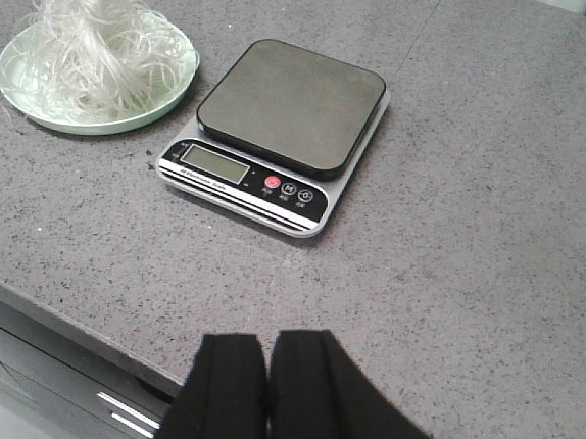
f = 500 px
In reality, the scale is 5.5 inches wide.
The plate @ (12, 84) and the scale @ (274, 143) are 9.9 inches apart.
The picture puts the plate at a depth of 18.3 inches.
